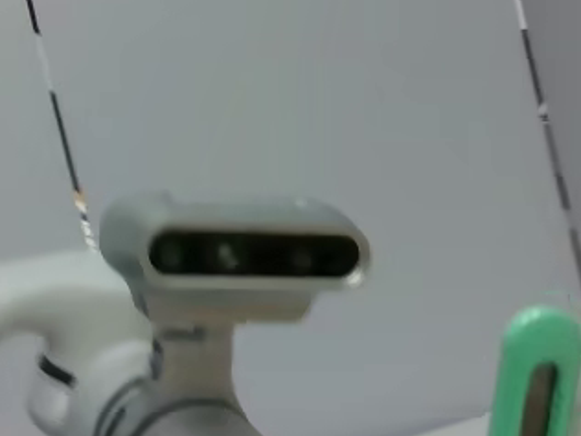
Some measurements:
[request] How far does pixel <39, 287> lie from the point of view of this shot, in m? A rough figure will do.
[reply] Looks like 0.49 metres.
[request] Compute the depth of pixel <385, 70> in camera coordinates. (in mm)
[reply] 940 millimetres, roughly.
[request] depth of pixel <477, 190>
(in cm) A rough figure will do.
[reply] Roughly 96 centimetres.
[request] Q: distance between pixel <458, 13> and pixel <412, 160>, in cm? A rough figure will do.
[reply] Roughly 13 centimetres in a straight line.
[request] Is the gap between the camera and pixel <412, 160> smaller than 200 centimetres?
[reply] Yes.
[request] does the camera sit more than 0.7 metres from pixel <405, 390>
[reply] Yes.
